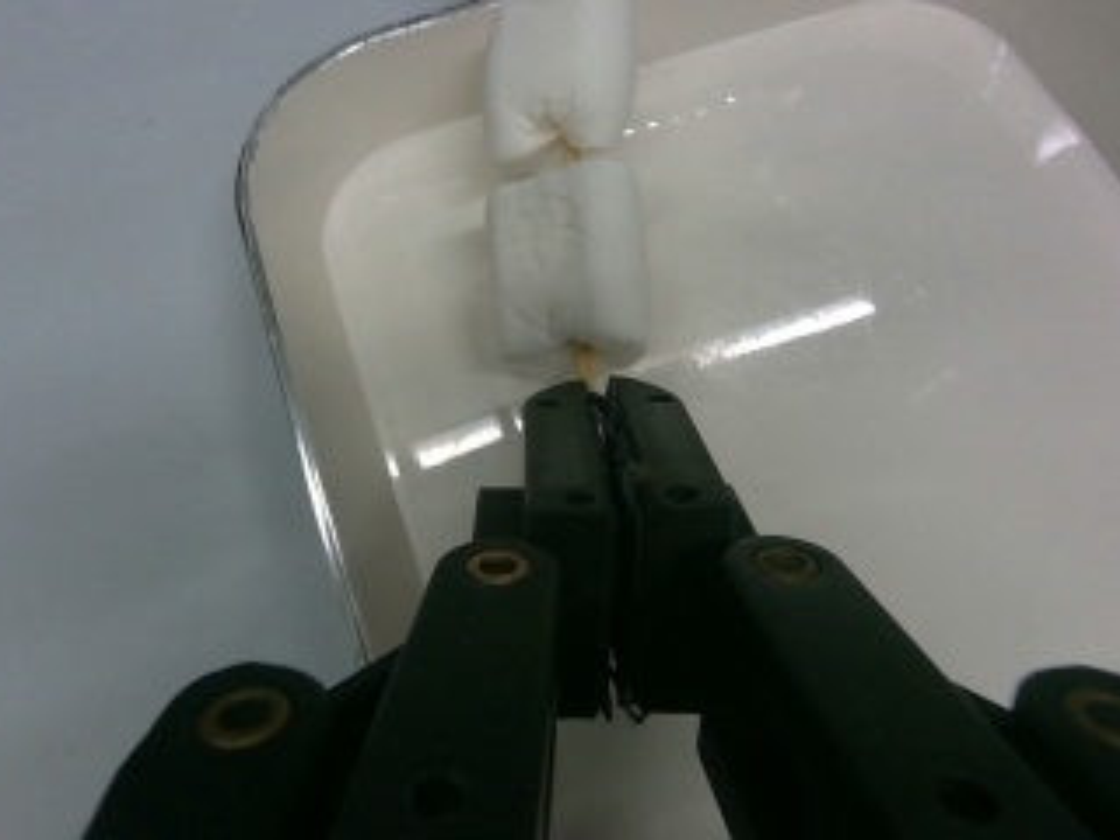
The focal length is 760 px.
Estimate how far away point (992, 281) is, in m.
0.126
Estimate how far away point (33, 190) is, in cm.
14.2
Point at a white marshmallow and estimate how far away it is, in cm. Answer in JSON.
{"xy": [558, 68], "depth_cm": 11.7}
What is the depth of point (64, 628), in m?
0.112
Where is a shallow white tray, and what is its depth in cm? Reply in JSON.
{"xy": [953, 194], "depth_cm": 13.3}
